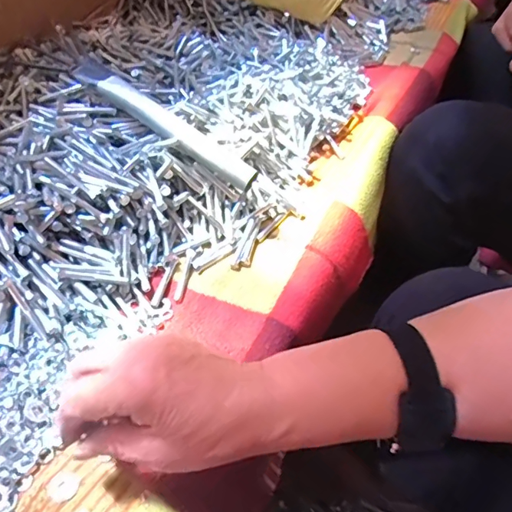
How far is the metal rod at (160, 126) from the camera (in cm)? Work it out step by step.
Edges: (79, 65), (251, 182)
Physical size ≈ 20.8 cm
Size in pixels = sqrt((251 - 79)^2 + (182 - 65)^2) = 208 px
Focal length ≈ 470 px
Distance = focal length * physical size / size in pixels = 470 * 20.8 / 208 = 47.0 cm
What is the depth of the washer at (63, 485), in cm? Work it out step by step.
Edges: (46, 486), (79, 486)
Physical size ≈ 2.2 cm
Size in pixels = 79 - 46 = 33 px
Distance = focal length * physical size / size in pixels = 470 * 2.2 / 33 = 31.3 cm
